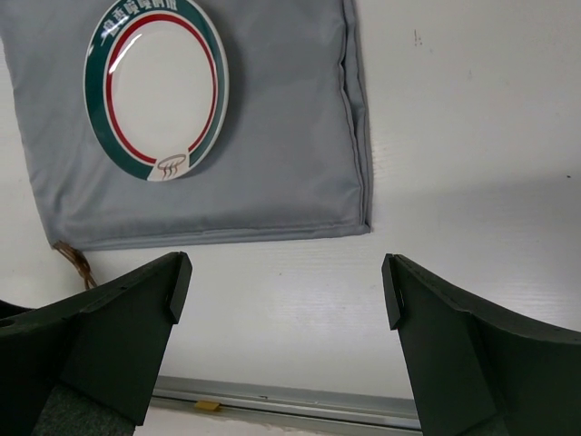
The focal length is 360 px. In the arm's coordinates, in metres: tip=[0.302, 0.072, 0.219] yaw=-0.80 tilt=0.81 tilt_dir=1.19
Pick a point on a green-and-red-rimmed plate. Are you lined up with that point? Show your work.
Green-and-red-rimmed plate: at (156, 65)
Going straight down, the gripper lands at: (379, 206)
Offset right in the picture ~ -0.248 m
Offset up in the picture ~ 0.146 m
Picture right, in the arm's axes = (cos(yaw), sin(yaw)) = (cos(-0.80), sin(-0.80)) = (0.697, -0.717)
Picture up, in the arm's axes = (-sin(yaw), cos(yaw)) = (0.717, 0.697)
Move = offset right * picture right + offset up * picture up = -0.248 * (0.697, -0.717) + 0.146 * (0.717, 0.697) = (-0.068, 0.280) m
Goal = tip + move = (0.302, 0.072) + (-0.068, 0.280) = (0.234, 0.352) m
Length of the move = sqrt((-0.068)**2 + 0.280**2) = 0.288 m
Lined up (within 0.02 m)? 0.288 >= 0.02, so no
